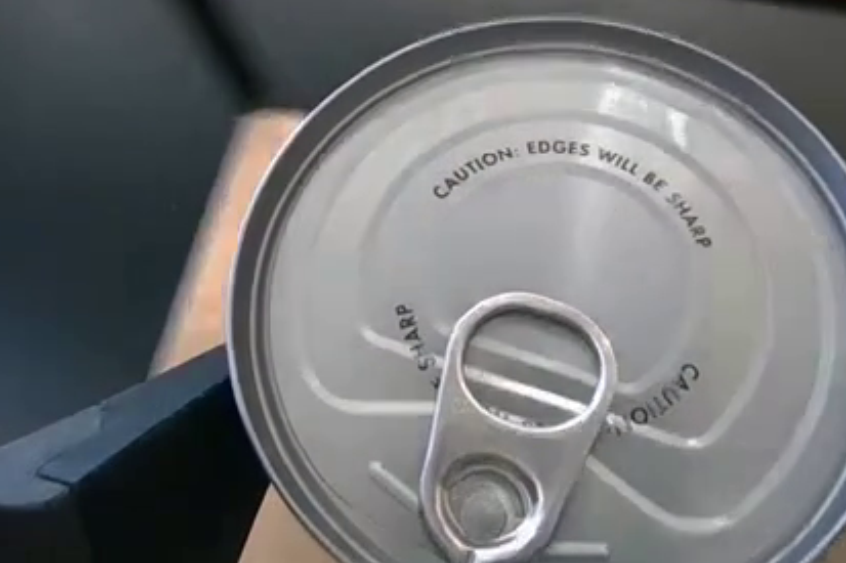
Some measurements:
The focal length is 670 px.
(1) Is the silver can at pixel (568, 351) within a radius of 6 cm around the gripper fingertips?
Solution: yes
